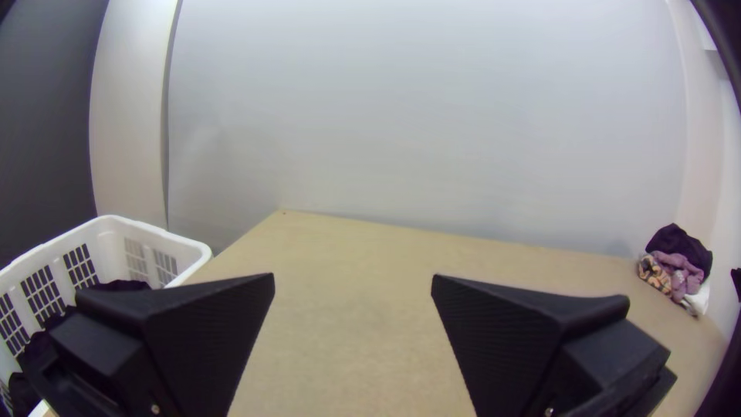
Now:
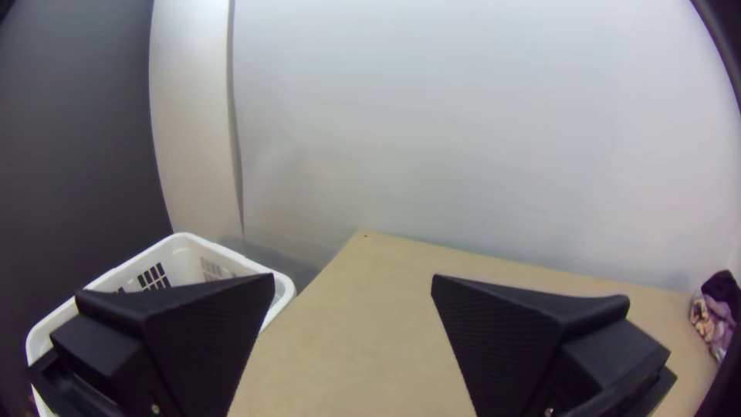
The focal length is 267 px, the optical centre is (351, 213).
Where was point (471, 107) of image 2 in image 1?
[387, 82]
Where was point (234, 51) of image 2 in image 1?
[176, 39]
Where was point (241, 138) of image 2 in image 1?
[172, 122]
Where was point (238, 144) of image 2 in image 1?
[168, 129]
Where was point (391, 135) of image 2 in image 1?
[311, 110]
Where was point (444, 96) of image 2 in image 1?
[363, 72]
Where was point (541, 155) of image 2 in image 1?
[458, 124]
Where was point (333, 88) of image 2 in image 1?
[261, 69]
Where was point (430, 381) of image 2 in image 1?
[357, 327]
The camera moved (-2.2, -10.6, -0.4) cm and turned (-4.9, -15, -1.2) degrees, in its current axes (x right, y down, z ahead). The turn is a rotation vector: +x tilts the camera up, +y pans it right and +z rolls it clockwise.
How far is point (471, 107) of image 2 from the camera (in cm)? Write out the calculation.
Same point in image 1: (387, 82)
Lens distortion: too large to triangulate
Depth by eye ≈ 43.4 cm
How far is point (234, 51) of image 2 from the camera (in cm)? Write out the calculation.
Same point in image 1: (176, 39)
Lens distortion: too large to triangulate
Depth by eye ≈ 57.1 cm
